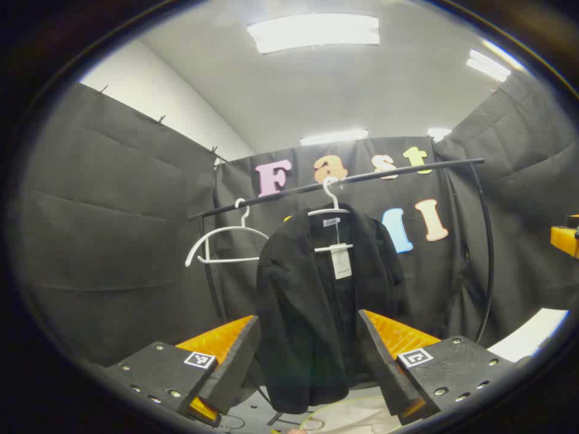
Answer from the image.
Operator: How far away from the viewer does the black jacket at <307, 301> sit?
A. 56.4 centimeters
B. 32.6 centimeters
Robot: B.
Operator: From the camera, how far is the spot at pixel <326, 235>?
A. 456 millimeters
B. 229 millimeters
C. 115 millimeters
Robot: A.
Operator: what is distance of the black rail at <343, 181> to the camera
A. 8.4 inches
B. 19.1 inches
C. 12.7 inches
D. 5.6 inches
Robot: B.
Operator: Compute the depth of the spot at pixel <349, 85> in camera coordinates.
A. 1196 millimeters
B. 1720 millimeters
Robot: B.
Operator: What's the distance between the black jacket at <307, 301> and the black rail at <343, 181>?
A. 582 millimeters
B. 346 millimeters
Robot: B.
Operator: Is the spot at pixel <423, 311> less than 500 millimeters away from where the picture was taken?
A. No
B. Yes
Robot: A.
